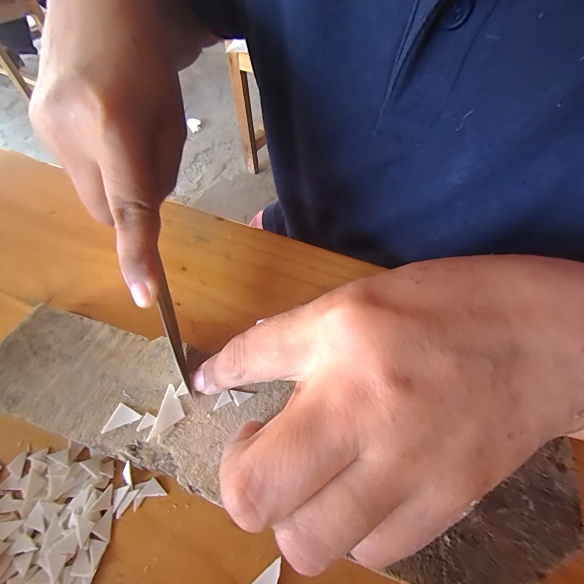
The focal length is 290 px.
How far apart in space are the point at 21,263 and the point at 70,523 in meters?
0.163

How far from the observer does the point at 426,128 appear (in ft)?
0.535

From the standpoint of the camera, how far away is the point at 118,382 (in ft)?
0.454

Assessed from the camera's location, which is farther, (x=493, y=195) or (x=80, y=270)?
(x=80, y=270)

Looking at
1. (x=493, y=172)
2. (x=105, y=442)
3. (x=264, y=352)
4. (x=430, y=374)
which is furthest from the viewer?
(x=493, y=172)

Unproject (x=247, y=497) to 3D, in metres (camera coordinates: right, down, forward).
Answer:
(-0.011, 0.051, 0.073)

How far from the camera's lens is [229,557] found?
11.4cm

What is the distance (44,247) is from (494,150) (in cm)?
27.6

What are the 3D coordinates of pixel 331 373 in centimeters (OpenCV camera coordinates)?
(1.1, 2.3, 8.3)

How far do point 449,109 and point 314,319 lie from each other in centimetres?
14.1

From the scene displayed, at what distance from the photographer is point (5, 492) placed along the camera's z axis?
12.5 cm

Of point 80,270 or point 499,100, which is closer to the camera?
point 499,100

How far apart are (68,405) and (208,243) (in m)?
0.120

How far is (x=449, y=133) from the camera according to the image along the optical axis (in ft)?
0.510

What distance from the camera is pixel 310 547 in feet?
0.237

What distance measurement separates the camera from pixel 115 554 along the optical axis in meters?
0.115

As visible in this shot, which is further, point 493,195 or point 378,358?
point 493,195

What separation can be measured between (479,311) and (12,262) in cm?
26.4

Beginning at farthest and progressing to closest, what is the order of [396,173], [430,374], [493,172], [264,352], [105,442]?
1. [396,173]
2. [493,172]
3. [105,442]
4. [264,352]
5. [430,374]

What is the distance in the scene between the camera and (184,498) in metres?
0.125

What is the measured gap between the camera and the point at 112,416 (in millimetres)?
129

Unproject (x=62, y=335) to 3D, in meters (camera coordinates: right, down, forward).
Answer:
(-0.118, 0.023, 0.151)

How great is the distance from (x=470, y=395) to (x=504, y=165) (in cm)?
12.4
